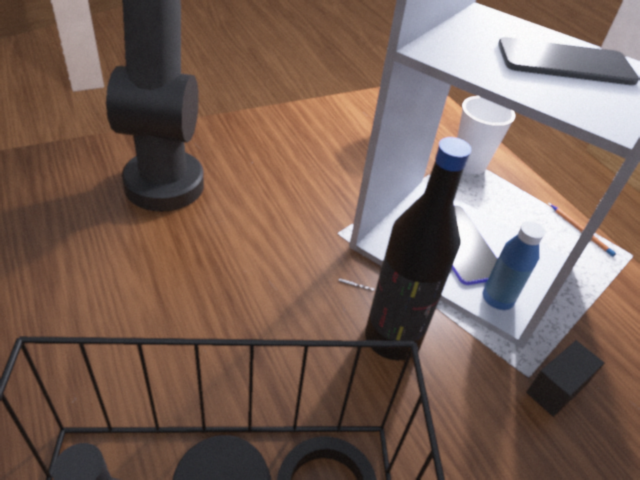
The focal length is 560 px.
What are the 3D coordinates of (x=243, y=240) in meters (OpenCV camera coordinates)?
(-0.114, 0.001, 0.829)

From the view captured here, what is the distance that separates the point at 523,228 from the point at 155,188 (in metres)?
0.524

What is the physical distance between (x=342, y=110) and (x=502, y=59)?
0.516 m

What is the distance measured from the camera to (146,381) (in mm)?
533

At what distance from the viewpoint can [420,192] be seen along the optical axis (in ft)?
3.056

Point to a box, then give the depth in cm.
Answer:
(564, 377), 65.1 cm

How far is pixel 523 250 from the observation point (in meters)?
0.695

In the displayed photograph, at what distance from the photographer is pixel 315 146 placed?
101.7cm

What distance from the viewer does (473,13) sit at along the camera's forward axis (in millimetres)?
713

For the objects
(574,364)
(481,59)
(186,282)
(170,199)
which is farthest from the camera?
(170,199)

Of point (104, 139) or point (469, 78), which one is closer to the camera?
point (469, 78)

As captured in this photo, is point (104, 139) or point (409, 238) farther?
point (104, 139)

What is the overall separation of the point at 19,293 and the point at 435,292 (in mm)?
526

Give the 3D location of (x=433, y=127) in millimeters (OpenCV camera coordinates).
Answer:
(174, -172, 855)

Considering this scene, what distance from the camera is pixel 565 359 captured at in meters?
0.669

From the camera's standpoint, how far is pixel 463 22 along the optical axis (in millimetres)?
690

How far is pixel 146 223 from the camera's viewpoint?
834 mm

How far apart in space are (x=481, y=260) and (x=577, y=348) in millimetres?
187
